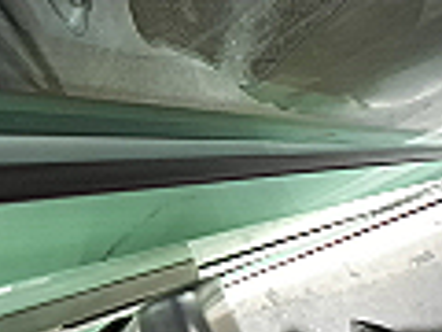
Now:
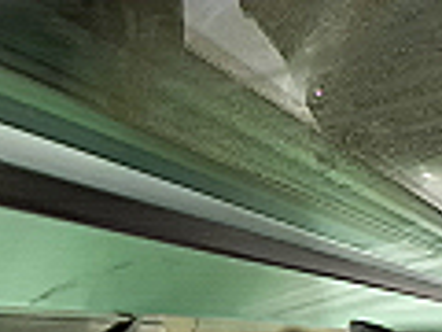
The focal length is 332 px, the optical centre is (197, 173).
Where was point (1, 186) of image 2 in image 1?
on the gripper
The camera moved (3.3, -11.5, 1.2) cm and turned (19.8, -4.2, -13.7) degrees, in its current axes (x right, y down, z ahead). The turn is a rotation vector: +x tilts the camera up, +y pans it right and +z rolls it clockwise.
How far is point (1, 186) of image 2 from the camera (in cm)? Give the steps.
Match in image 1: it moves with the camera, so can't triangulate
Depth: about 10.5 cm
